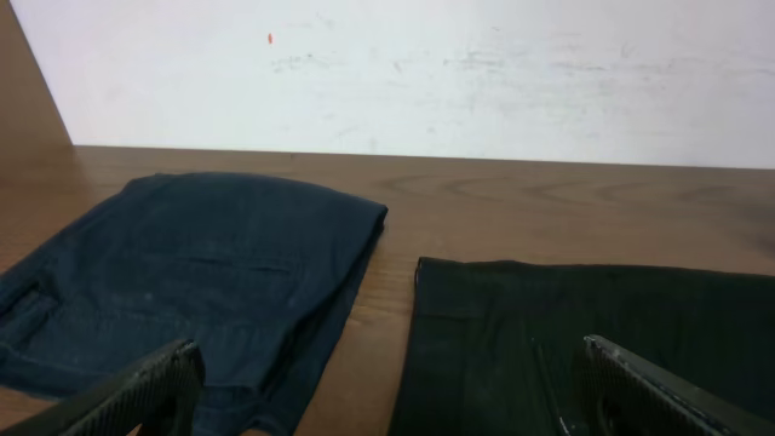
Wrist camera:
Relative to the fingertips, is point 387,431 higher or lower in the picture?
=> Point 387,431 is lower in the picture.
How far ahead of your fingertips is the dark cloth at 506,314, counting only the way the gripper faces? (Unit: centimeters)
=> That'd be 18.1 cm.
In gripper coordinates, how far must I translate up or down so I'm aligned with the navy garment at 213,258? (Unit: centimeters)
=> You'd move 9.7 cm down.
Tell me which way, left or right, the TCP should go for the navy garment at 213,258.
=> Left, no doubt.
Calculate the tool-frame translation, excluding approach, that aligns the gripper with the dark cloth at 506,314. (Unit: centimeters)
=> Shift 9.4 cm to the right and 13.7 cm down.
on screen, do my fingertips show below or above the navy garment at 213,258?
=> The fingertips appear below the navy garment at 213,258 in the frame.
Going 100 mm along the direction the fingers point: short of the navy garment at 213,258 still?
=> yes
